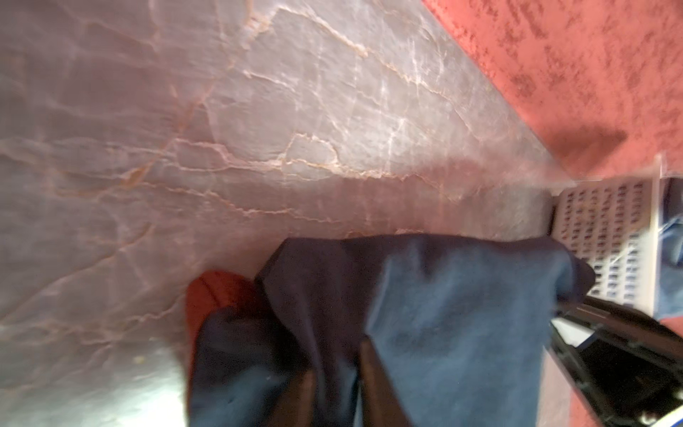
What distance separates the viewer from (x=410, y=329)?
0.395 feet

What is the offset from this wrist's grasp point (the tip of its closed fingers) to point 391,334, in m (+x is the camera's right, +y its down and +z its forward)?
(0.025, 0.004, 0.020)

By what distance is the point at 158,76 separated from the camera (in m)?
0.090

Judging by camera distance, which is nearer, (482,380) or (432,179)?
(482,380)

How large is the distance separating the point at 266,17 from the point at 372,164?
0.091 meters

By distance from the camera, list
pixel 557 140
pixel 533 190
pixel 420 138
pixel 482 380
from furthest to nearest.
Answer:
pixel 557 140
pixel 533 190
pixel 420 138
pixel 482 380

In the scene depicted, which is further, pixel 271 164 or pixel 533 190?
pixel 533 190

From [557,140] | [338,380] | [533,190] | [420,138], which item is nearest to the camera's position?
[338,380]

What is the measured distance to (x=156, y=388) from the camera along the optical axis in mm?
91

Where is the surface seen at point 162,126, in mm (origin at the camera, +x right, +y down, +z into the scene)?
(-67, -30, 91)

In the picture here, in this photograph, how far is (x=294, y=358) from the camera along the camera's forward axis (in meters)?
0.092

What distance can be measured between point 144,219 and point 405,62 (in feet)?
0.591

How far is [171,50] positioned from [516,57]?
0.318 metres

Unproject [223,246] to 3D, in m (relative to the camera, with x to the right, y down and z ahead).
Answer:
(-0.050, 0.014, 0.104)

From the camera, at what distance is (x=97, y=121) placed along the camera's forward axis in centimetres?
8.0

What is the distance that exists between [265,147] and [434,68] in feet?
0.525

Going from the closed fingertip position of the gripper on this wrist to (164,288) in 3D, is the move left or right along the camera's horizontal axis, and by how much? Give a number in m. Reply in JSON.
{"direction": "left", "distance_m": 0.066}

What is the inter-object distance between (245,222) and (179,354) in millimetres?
54

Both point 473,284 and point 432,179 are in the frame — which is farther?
point 432,179

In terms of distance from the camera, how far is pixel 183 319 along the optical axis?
0.313 ft

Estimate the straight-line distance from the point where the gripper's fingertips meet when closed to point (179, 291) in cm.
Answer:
6.6

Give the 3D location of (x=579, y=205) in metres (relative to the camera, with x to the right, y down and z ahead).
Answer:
(0.363, -0.008, 0.361)

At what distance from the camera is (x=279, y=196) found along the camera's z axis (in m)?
0.119

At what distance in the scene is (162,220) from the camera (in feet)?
0.299

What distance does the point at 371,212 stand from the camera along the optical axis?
0.156m

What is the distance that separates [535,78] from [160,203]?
1.247ft

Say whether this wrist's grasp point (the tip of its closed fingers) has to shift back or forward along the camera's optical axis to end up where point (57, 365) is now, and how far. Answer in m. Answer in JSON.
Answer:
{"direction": "back", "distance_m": 0.018}
